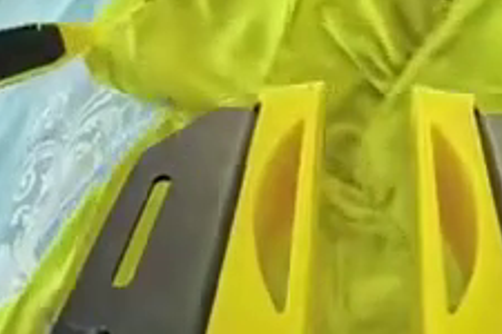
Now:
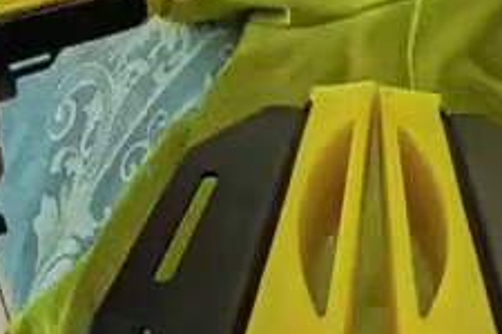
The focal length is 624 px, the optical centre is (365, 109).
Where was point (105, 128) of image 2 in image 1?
[55, 191]
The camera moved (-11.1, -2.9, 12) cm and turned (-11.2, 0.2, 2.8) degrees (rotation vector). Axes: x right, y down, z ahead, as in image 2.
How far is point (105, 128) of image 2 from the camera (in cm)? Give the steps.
Same point in image 1: (55, 191)
Lens distortion: too large to triangulate
Depth: about 47.8 cm
